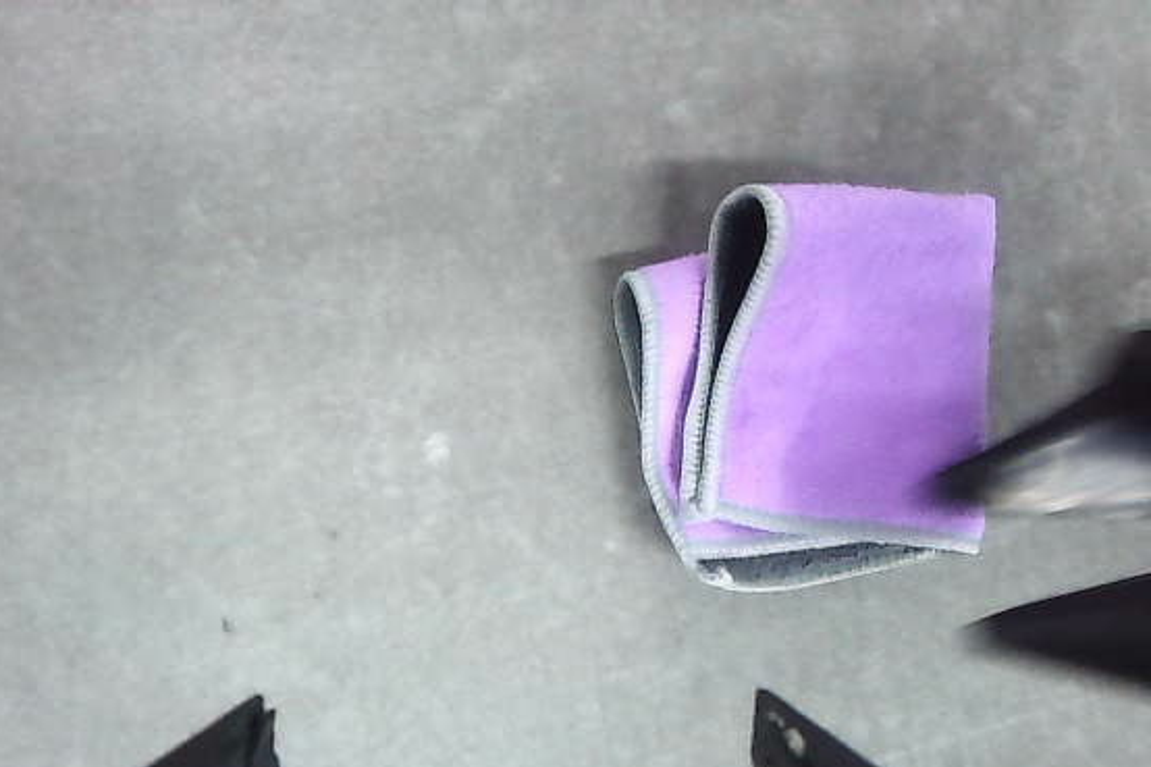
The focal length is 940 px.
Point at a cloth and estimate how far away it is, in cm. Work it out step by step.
Position in the image: (807, 362)
Opposite edges: (805, 186), (805, 585)
Size in the image = 585 - 186 = 399 px
Real size ≈ 13.5 cm
Distance = focal length * real size / size in the image = 940 * 13.5 / 399 = 31.8 cm
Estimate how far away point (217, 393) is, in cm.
29.4
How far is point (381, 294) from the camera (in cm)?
30.7
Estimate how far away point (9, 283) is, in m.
0.278
